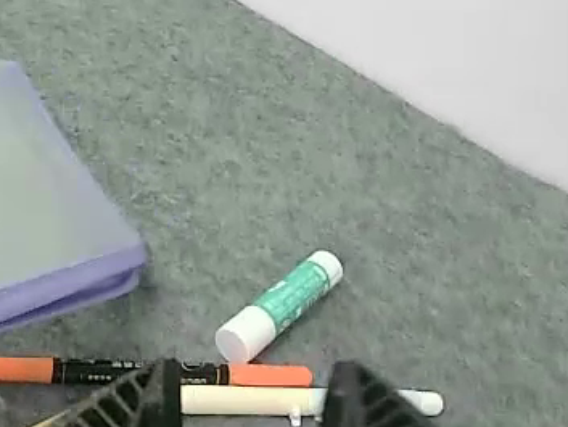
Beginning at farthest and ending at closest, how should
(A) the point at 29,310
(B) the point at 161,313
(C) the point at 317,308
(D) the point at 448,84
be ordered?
(D) the point at 448,84, (C) the point at 317,308, (B) the point at 161,313, (A) the point at 29,310

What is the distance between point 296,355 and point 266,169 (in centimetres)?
13.0

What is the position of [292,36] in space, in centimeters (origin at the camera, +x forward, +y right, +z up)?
(55.3, 0.6, 13.3)

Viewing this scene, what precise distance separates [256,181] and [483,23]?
20.0cm

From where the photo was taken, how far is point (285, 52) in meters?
0.535

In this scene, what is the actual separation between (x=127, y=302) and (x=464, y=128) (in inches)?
12.34

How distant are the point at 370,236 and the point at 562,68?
0.609 feet

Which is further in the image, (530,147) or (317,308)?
(530,147)

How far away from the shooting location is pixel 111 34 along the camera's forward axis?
47.2 centimetres

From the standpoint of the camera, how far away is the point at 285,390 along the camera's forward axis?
32.2 centimetres

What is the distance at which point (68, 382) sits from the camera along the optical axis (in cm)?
29.2

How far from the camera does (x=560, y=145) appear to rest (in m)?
0.527

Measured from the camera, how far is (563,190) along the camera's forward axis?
543mm

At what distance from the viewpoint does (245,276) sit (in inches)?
14.70

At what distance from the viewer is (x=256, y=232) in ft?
1.306

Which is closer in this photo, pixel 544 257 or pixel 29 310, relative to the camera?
pixel 29 310

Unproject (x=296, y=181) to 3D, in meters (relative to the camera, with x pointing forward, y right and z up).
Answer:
(0.441, 0.008, 0.019)

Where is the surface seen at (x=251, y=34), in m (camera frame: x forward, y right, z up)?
(0.534, -0.024, 0.130)

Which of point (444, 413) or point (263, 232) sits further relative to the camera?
point (263, 232)

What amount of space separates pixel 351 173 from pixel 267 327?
16.1cm

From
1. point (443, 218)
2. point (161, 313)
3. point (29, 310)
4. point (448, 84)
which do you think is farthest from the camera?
point (448, 84)

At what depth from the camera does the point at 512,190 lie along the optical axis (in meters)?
0.520

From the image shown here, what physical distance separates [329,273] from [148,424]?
0.262m
